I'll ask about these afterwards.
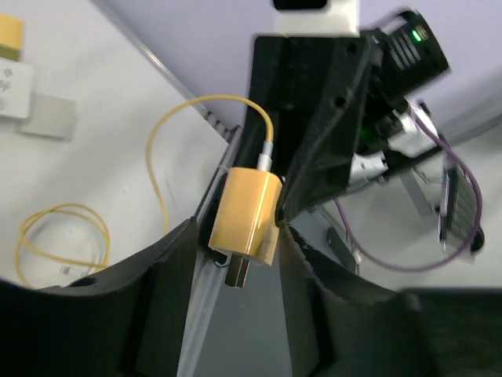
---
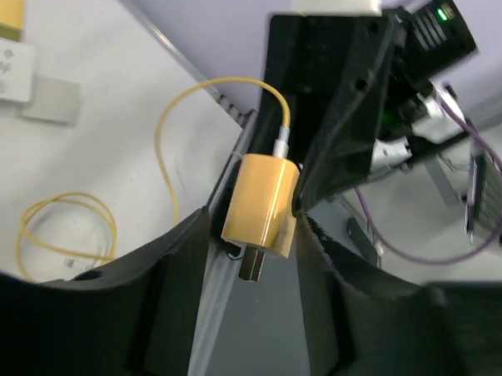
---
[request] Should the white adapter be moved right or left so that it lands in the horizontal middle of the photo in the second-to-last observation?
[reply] Right.
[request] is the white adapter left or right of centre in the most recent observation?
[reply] Left.
